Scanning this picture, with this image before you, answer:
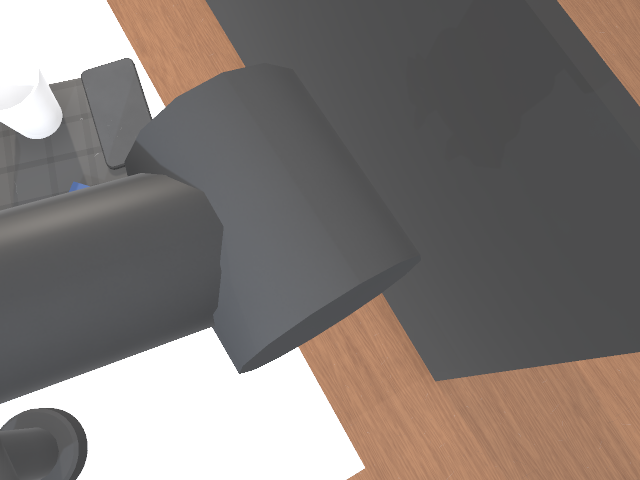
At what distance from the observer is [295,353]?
0.71 meters

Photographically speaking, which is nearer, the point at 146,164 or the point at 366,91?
the point at 146,164

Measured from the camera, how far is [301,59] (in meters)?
1.03

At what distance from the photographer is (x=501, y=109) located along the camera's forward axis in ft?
1.71

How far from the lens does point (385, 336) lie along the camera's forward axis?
4.515 feet

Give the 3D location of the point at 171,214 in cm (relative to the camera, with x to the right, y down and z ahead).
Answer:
(-4.4, -0.8, 17.5)

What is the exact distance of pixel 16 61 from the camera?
71.8cm

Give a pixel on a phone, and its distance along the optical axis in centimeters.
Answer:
(116, 108), 77.7 centimeters

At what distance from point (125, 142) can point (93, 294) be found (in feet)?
2.12

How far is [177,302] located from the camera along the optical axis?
0.577 feet

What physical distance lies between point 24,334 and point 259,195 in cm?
7.5

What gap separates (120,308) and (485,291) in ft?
2.20

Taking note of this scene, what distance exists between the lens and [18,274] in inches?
6.29

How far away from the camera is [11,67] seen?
726 mm

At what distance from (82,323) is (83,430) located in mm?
582

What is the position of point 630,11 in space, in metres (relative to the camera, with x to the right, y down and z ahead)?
(0.857, -0.631, 1.620)

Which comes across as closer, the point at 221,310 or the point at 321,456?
the point at 221,310
